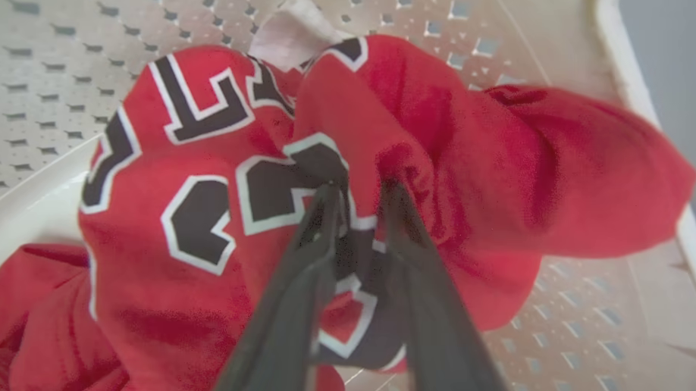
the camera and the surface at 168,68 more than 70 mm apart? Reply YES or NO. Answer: YES
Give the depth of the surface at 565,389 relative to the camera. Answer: approx. 153 mm
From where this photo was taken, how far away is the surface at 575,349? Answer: approx. 151 mm
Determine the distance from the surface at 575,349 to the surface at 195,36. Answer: approx. 193 mm
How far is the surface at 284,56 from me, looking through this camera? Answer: approx. 172 mm
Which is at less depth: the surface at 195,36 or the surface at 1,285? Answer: the surface at 195,36
